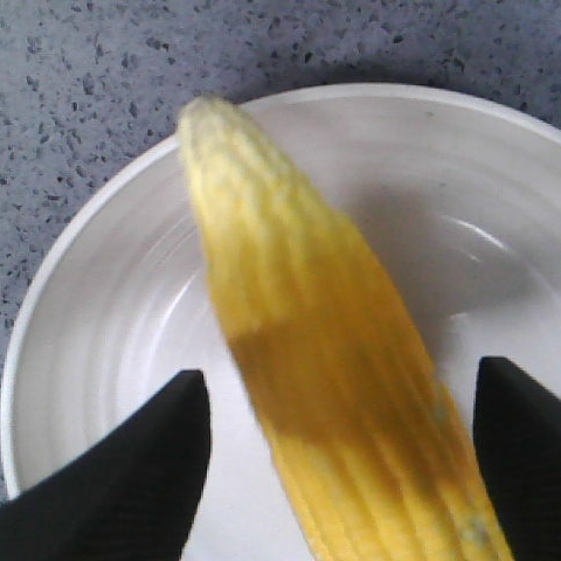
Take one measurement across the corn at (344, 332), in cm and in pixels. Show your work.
Real size ≈ 3.7 cm
Edges: (242, 373), (405, 308)
Size in the image = sqrt((405 - 242)^2 + (373 - 308)^2) = 175 px
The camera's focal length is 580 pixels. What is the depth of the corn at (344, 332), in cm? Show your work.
Depth = focal length * real size / size in the image = 580 * 3.7 / 175 = 12.3 cm
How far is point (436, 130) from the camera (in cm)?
14.4
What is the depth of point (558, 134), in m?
0.138
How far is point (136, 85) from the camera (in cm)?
16.6
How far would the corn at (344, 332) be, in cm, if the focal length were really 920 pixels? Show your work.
Depth = focal length * real size / size in the image = 920 * 3.7 / 175 = 19.5 cm
